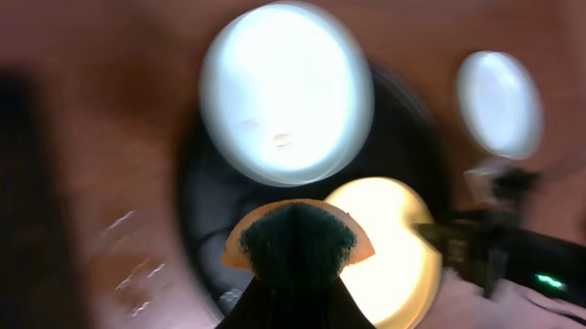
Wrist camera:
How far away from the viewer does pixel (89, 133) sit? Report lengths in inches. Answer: Around 10.2 in.
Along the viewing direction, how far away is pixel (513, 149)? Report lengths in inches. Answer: Its depth is about 19.8 in.
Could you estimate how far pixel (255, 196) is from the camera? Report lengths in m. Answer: I'd estimate 0.311 m.
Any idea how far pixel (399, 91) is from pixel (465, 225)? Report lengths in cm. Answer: I'd say 19.6 cm.
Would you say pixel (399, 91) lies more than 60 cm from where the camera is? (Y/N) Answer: N
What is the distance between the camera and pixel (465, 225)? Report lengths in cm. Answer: Roughly 32.8 cm.
